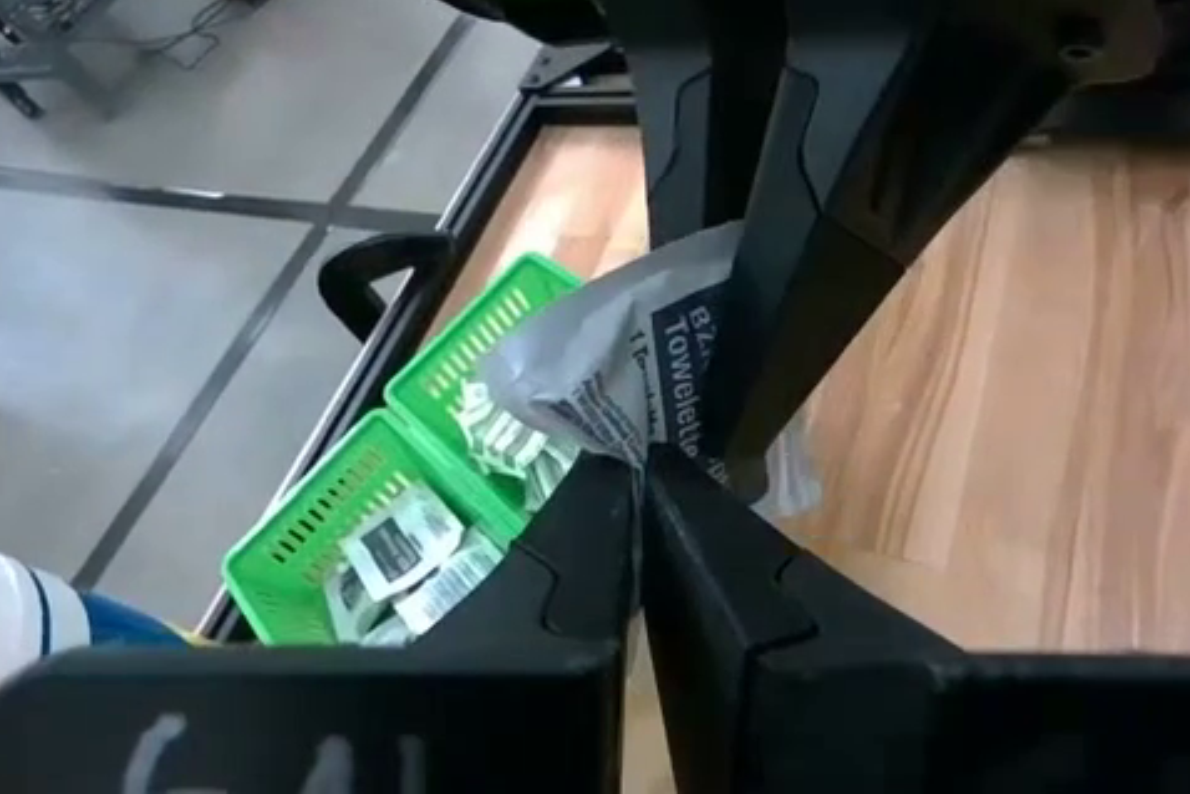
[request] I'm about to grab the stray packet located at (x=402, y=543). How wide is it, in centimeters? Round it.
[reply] Close to 5 cm.
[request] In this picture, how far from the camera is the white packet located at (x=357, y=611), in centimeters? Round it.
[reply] Estimated at 41 cm.
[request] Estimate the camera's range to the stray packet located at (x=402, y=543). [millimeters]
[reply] About 407 mm from the camera.
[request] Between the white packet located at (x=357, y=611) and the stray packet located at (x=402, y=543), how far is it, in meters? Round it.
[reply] I'd say 0.04 m.
